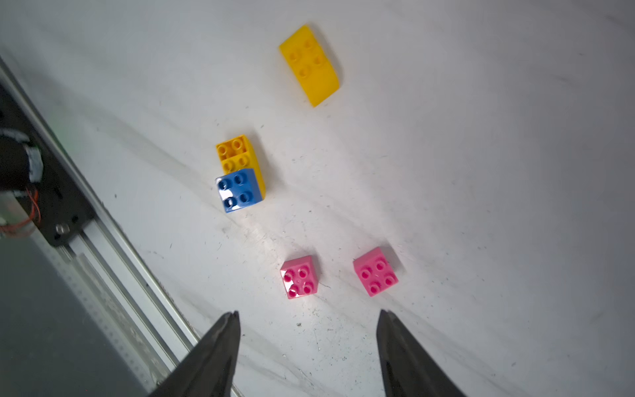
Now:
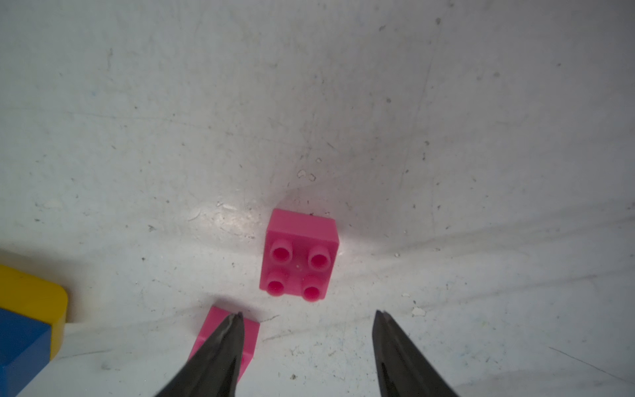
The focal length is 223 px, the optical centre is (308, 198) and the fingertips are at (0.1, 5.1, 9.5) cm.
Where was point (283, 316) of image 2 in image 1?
[330, 290]
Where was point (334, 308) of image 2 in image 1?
[355, 307]
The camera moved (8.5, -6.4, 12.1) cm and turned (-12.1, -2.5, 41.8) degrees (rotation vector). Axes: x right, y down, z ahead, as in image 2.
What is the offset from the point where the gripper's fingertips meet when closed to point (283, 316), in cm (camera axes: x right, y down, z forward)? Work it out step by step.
In image 1: (330, 290)
Lens distortion: small
With the camera's turn undone = (330, 290) rotated by (12.1, 2.5, -41.8) degrees = (375, 204)
Shift in y = 204 − 316 = -112 px
Pixels from centre = 204 − 198 = 6 px
Depth = (focal length × move down − pixels from centre × move ahead) ÷ shift = (223 × (-6.4) − 6 × 12.1) ÷ (-112) = (-1427.2 − 72.6) ÷ (-112) = -1499.8 ÷ (-112) = 13.4 cm
Right of the camera ≈ -1.5 cm
Down from the camera ≈ 6.6 cm
Offset = (right, down, depth) − fingertips = (-1.5, 6.6, 13.4) − (0.1, 5.1, 9.5) = (-1.6, 1.5, 3.9) cm
Between the fingers? no
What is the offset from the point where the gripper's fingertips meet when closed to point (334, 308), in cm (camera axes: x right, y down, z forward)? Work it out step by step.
In image 1: (355, 307)
Lens distortion: small
With the camera's turn undone = (355, 307) rotated by (12.1, 2.5, -41.8) degrees = (404, 200)
Shift in y = 200 − 308 = -108 px
Pixels from centre = 200 − 198 = 2 px
Depth = (focal length × move down − pixels from centre × move ahead) ÷ shift = (223 × (-6.4) − 2 × 12.1) ÷ (-108) = (-1427.2 − 24.2) ÷ (-108) = -1451.4 ÷ (-108) = 13.4 cm
Right of the camera ≈ 1.6 cm
Down from the camera ≈ 6.2 cm
Offset = (right, down, depth) − fingertips = (1.6, 6.2, 13.4) − (0.1, 5.1, 9.5) = (1.5, 1.1, 3.9) cm
Between the fingers? no
